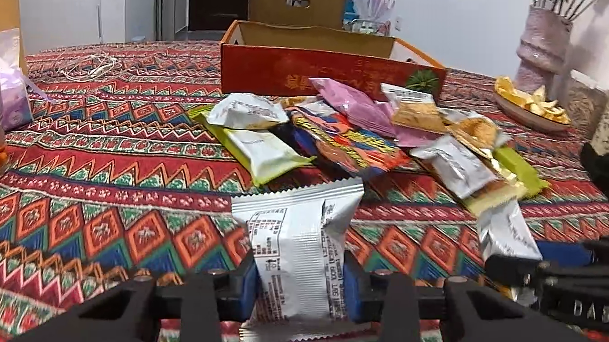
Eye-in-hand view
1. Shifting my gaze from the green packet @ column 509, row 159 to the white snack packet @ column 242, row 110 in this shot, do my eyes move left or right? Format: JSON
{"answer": "left"}
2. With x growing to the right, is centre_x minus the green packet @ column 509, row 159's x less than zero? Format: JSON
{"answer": "yes"}
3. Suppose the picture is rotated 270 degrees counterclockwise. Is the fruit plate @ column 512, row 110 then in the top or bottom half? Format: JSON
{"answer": "bottom"}
